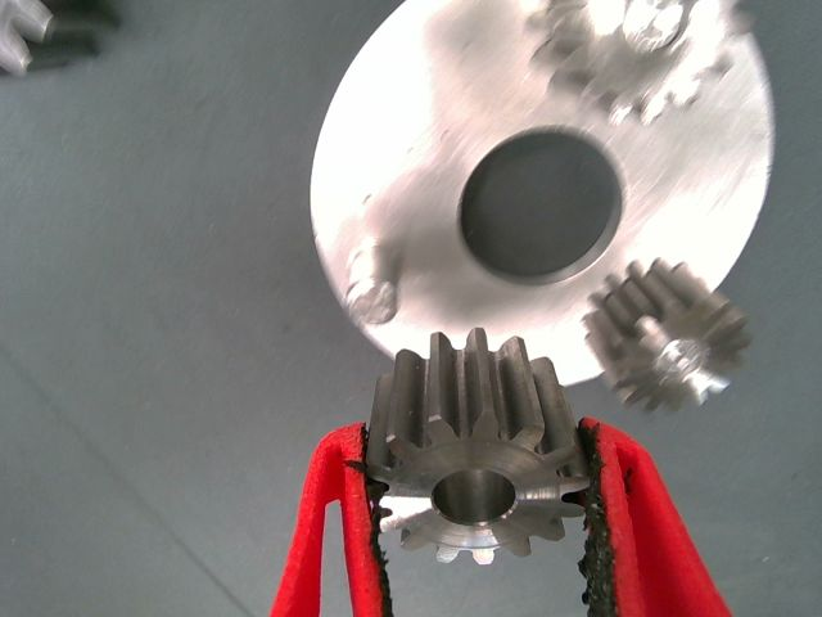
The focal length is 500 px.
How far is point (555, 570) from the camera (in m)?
0.26
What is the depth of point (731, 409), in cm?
20.7
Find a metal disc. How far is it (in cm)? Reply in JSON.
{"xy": [446, 82], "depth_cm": 13.2}
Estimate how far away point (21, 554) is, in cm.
23.5
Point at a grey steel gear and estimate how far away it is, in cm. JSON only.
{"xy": [475, 453], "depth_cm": 8.3}
